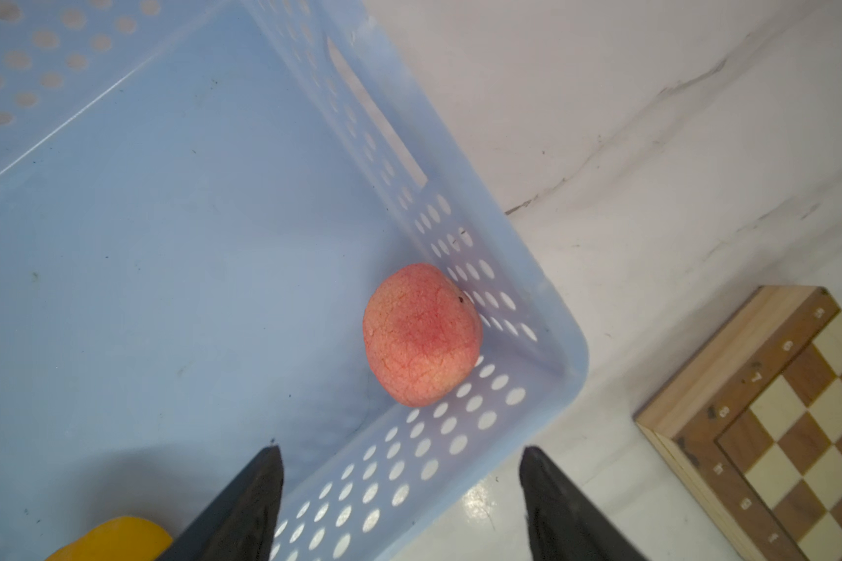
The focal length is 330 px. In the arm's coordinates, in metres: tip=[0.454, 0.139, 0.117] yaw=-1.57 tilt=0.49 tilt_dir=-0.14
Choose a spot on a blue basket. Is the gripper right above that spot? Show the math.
Blue basket: pixel (198, 164)
Spot straight below the gripper: (387, 378)
Gap right in the picture ≈ -0.105 m
Gap up in the picture ≈ 0.110 m
Picture right, in the arm's axes = (cos(yaw), sin(yaw)) = (cos(-1.57), sin(-1.57)) = (0.001, -1.000)
Picture up, in the arm's axes = (-sin(yaw), cos(yaw)) = (1.000, 0.001)
Move = gap right * picture right + gap up * picture up = -0.105 * (0.001, -1.000) + 0.110 * (1.000, 0.001) = (0.110, 0.105) m
Target = tip + move = (0.454, 0.139) + (0.110, 0.105) = (0.564, 0.244) m
Distance to move = sqrt(0.110^2 + 0.105^2) = 0.152 m
Lined up (within 0.02 m)? 0.152 >= 0.02, so no
